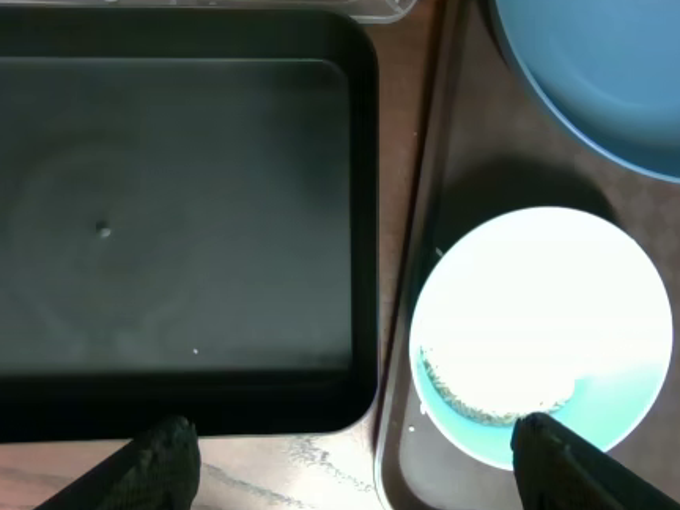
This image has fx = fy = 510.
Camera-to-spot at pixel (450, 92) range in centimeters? 26.0 centimetres
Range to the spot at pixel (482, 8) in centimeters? 25.7 centimetres
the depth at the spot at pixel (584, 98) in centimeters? 26.0 centimetres
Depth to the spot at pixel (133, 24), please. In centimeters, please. 22.8 centimetres
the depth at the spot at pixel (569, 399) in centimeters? 25.9 centimetres
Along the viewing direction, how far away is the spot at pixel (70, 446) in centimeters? 27.1 centimetres
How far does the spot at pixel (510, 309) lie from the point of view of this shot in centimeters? 25.9 centimetres
